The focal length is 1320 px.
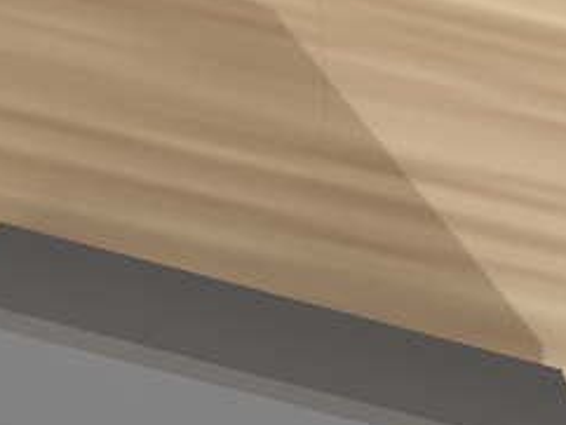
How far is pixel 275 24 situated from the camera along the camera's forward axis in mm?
132

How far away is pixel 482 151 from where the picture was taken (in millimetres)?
135

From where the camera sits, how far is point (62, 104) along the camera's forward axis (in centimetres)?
13.5

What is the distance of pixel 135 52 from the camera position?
0.133 m

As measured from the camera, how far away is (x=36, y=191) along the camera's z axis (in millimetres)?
138

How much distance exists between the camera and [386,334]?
0.446ft

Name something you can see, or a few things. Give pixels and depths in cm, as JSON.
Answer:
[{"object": "block", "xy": [217, 419], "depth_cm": 11.8}]

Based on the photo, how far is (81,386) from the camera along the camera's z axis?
0.385ft

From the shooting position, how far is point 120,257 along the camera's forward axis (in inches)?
5.39
